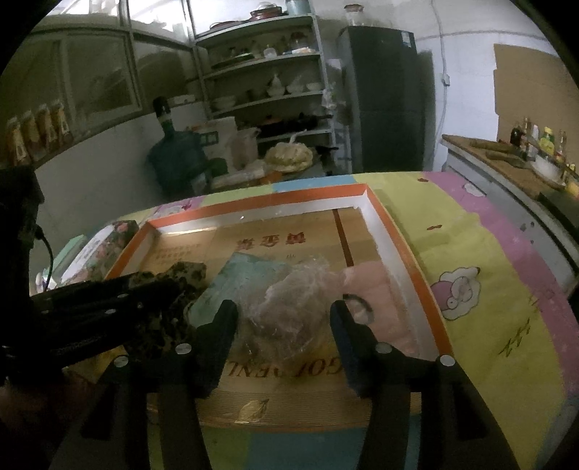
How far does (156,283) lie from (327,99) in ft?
5.916

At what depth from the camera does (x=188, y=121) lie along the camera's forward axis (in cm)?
124.9

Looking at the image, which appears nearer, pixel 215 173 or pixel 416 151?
pixel 215 173

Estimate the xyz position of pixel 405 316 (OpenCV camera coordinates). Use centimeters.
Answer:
(8.1, 4.7, 12.9)

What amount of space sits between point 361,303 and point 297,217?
143 millimetres

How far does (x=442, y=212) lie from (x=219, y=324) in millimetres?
271

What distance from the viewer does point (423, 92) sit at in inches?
47.69

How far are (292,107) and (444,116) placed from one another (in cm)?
133.4

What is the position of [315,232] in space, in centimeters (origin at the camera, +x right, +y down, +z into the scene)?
(3.2, -1.5, 23.1)

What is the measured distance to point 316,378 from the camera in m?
0.119

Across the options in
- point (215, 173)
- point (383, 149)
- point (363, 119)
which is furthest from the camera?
point (383, 149)

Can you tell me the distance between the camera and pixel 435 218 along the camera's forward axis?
21.7cm

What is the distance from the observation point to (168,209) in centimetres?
37.8

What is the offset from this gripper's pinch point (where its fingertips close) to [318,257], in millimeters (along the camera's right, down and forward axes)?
(29, -27, 72)

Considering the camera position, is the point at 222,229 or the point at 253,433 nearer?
the point at 253,433

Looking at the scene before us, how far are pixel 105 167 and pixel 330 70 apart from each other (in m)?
1.916

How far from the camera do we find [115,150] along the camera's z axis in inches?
24.84

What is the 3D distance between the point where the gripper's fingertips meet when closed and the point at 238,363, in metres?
0.055

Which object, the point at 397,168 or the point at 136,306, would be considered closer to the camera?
the point at 136,306

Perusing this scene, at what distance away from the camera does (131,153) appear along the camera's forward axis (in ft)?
2.373

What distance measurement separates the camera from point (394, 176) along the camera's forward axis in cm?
32.1

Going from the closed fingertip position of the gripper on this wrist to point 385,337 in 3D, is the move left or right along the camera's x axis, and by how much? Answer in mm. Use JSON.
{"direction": "right", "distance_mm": 59}

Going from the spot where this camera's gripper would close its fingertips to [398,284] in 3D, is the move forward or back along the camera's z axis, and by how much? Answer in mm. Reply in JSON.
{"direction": "forward", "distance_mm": 22}

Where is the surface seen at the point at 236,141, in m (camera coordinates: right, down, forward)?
(-0.296, -0.634, 1.216)

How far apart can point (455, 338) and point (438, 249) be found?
9.6 centimetres

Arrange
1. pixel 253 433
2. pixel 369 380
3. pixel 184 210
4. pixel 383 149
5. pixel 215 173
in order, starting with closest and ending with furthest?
pixel 369 380 < pixel 253 433 < pixel 184 210 < pixel 215 173 < pixel 383 149

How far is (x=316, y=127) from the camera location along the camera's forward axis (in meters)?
1.719
